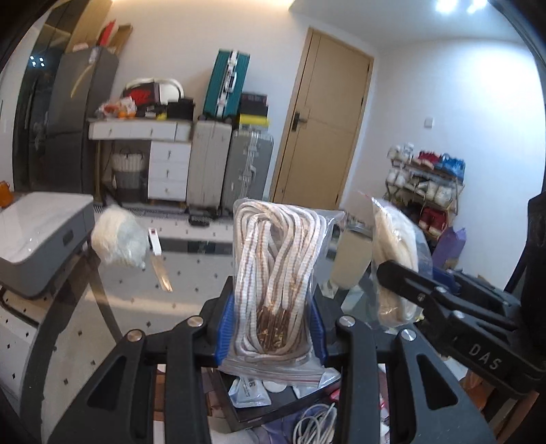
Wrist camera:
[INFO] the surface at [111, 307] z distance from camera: 9.1 inches
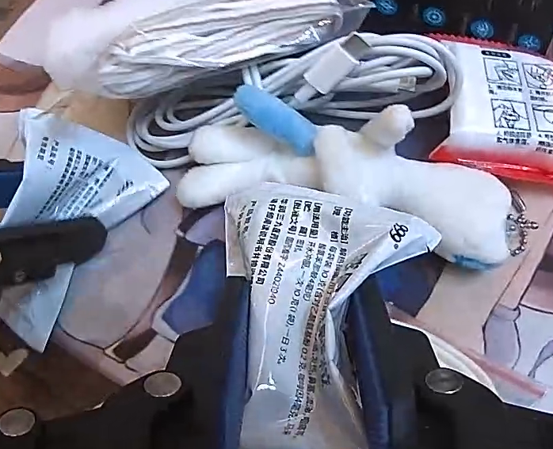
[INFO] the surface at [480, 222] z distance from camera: 5.5 inches
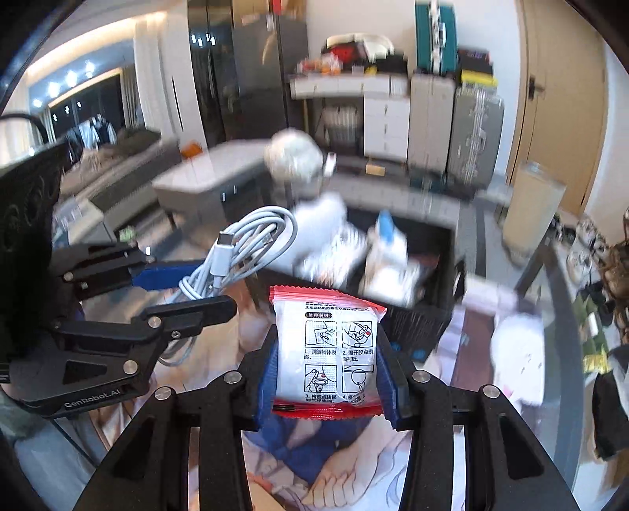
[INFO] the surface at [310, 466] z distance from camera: 5.2 inches
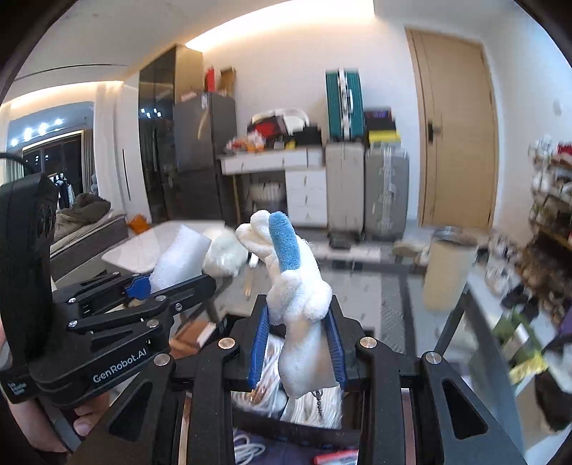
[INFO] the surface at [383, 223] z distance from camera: 62.6 inches
